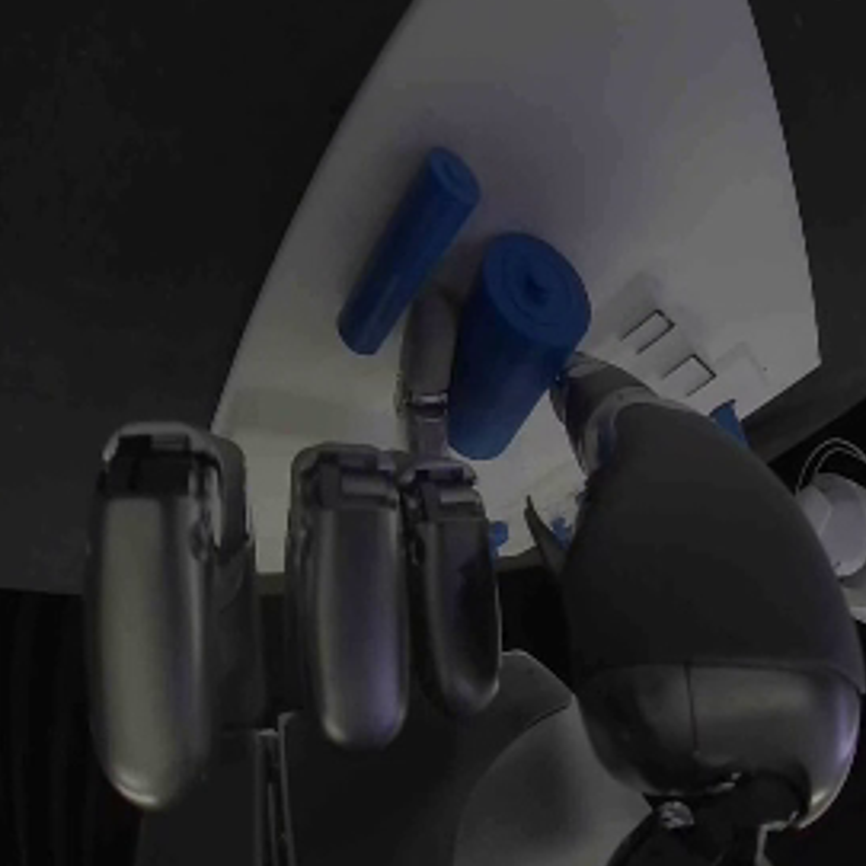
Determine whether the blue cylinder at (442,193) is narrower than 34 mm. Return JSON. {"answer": true}
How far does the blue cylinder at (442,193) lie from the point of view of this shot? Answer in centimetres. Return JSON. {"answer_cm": 9.0}
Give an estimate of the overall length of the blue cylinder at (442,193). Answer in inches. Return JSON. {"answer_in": 2.1}
